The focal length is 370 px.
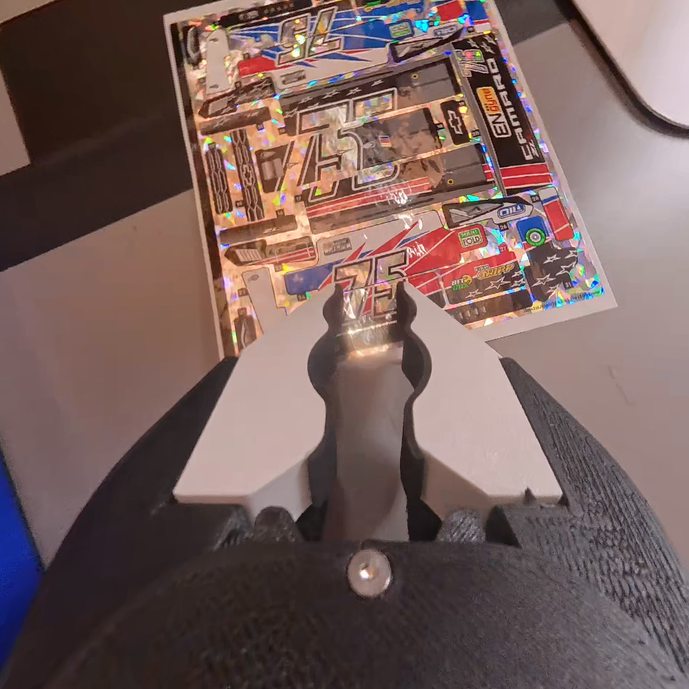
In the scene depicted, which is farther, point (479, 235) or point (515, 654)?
point (479, 235)

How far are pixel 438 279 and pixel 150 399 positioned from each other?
0.425 ft

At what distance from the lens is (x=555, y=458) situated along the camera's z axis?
0.226ft

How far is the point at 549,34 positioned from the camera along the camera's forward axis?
0.527 ft

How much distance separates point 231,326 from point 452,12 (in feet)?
0.61

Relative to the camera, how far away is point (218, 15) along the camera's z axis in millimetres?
183

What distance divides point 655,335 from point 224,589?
0.17 m

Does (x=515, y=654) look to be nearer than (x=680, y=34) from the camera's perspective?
Yes

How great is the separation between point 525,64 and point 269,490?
20.9 centimetres

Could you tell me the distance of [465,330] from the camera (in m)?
0.10

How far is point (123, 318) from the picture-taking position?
0.17 m

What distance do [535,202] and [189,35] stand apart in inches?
7.51

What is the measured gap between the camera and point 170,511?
6.6cm

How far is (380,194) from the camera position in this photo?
0.526 feet

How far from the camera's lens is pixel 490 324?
147 millimetres

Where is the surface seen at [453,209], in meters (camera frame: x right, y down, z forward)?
(0.049, -0.060, 0.155)

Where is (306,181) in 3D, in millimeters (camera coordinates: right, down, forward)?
(-17, -75, 165)

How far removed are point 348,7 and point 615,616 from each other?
0.800ft

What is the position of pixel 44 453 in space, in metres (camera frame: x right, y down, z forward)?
(-0.120, 0.043, 0.162)

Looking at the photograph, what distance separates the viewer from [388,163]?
16.2cm
